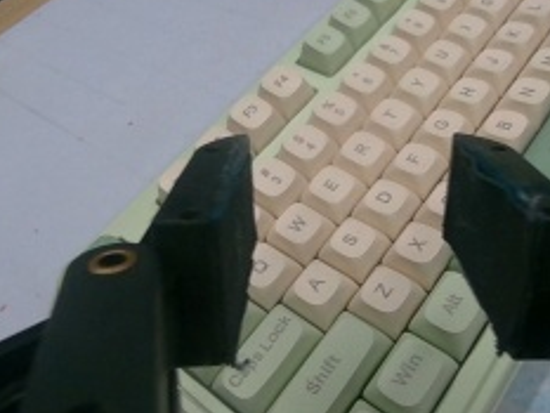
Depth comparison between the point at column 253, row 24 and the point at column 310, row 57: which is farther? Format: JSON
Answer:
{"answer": "point at column 253, row 24"}
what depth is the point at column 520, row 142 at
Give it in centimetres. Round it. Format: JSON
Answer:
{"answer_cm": 17}
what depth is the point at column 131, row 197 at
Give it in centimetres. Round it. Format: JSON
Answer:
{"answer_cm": 25}
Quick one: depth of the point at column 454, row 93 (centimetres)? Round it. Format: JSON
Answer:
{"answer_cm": 19}
